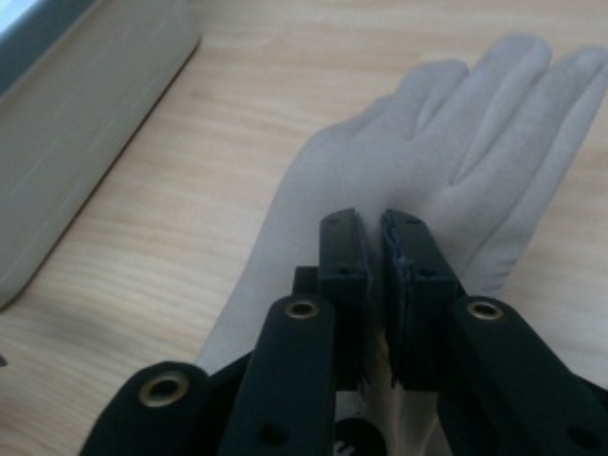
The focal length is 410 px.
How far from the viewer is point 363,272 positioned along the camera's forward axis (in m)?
0.08

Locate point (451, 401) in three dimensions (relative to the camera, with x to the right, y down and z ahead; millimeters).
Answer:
(26, 31, 72)

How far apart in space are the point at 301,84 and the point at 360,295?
212 millimetres

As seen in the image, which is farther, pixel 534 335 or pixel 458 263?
pixel 458 263

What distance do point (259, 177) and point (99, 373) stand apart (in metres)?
0.12

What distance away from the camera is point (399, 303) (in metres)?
0.08

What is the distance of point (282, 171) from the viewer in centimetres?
22.6

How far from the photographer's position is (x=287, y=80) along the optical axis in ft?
0.88

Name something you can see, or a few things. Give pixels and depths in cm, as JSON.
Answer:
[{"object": "palm", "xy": [456, 143], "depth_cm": 14.9}]

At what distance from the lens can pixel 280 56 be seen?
283 millimetres

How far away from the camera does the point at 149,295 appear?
203 millimetres

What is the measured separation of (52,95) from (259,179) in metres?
0.11

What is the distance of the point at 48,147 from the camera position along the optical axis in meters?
0.21

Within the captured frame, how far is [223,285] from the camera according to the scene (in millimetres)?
196

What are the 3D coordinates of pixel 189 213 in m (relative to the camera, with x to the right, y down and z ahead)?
(-0.061, -0.008, 0.225)

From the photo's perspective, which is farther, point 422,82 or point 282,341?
point 422,82

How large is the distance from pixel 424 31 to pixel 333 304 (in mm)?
246

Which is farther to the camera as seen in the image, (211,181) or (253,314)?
(211,181)
